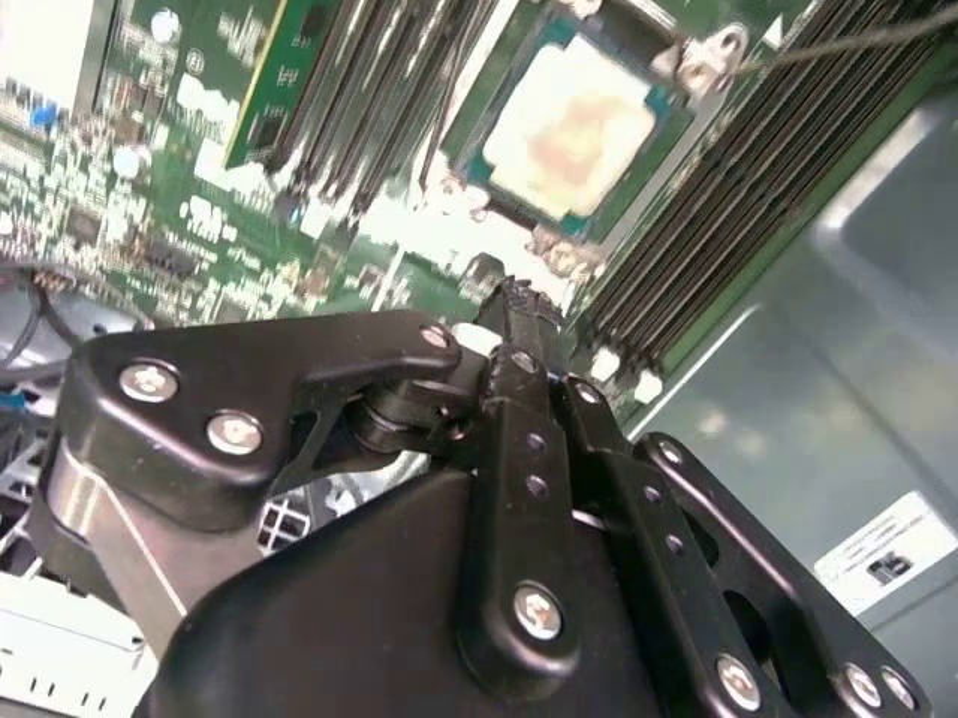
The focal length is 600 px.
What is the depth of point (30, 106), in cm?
19.0
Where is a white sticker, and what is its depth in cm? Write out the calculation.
Position in the image: (906, 539)
Endpoints: (864, 527), (905, 582)
Size in the image = sqrt((905 - 864)^2 + (582 - 527)^2) = 69 px
True size ≈ 1.5 cm
Depth = focal length * true size / size in the image = 600 * 1.5 / 69 = 13.0 cm
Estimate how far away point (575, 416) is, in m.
0.120
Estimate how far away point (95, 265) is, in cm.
21.9
